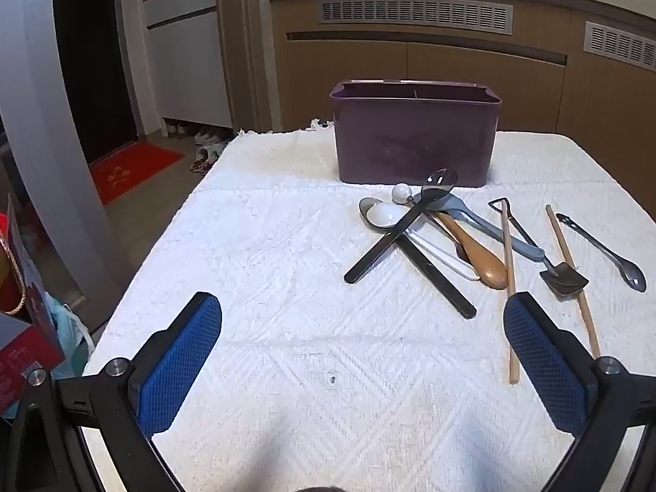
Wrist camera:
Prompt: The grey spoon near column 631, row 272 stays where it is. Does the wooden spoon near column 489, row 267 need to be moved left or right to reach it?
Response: right

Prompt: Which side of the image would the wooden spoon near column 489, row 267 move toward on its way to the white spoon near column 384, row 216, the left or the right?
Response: left

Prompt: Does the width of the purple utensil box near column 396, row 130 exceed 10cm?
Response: yes

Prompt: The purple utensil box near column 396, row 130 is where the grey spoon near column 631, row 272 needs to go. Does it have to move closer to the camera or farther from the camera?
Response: farther

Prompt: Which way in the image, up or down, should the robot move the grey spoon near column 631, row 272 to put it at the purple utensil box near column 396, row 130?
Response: up

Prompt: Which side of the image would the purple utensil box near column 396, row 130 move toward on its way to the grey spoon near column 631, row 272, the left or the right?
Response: right

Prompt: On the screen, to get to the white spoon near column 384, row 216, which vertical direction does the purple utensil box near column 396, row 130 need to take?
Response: down

